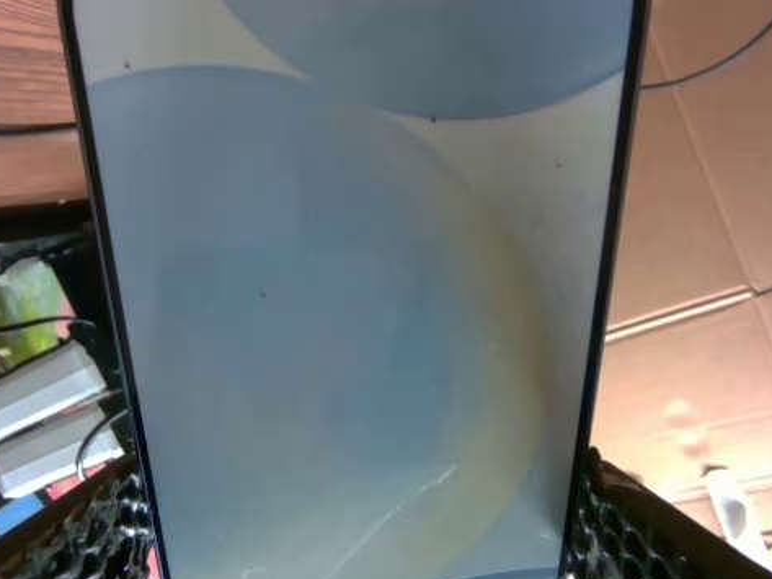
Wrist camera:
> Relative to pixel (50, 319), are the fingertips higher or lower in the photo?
lower
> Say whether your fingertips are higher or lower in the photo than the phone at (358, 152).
lower
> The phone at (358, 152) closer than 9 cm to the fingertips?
yes
